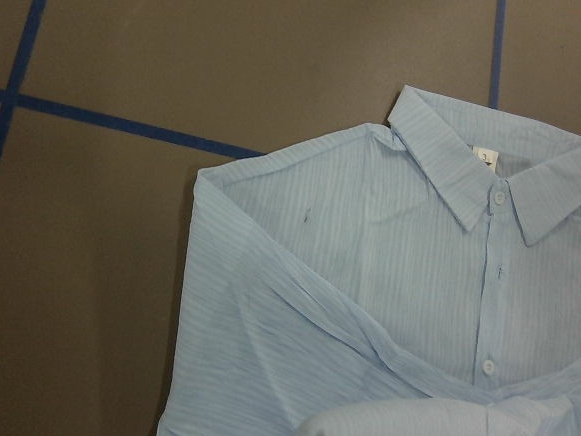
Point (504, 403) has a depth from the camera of 39.1 cm.
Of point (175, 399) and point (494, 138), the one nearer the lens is point (175, 399).
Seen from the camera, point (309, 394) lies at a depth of 35.9 cm.
